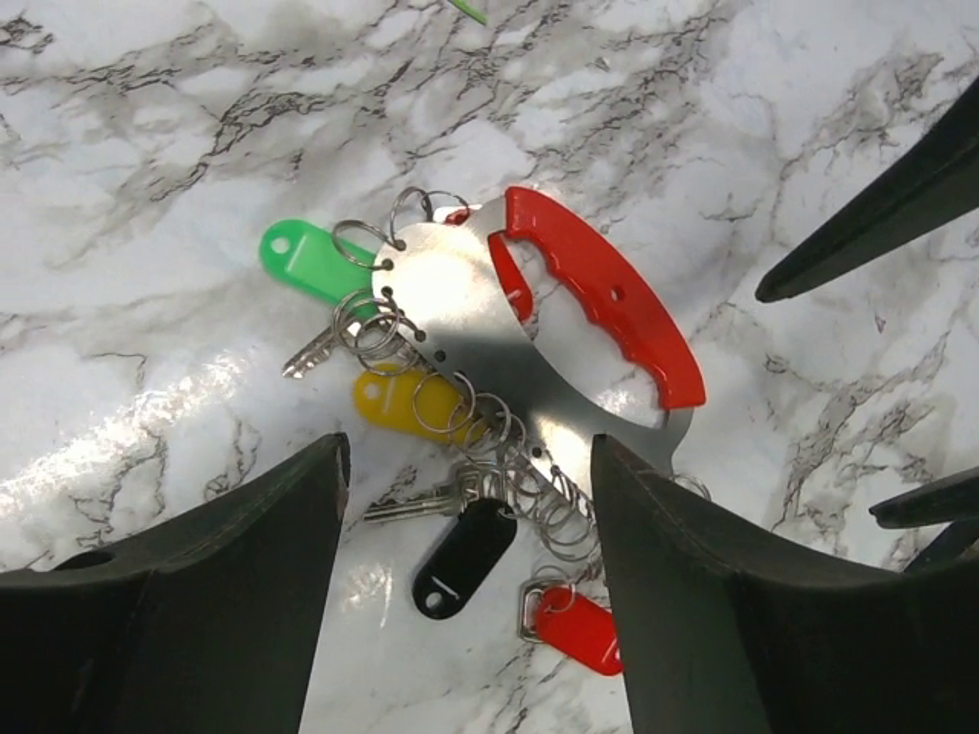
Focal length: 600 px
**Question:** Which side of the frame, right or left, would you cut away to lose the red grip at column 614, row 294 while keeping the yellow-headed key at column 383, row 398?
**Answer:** Right

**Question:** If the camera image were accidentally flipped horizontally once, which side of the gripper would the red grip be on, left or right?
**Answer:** Left

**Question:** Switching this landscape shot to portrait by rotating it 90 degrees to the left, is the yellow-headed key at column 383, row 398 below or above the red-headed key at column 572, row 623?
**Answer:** Below

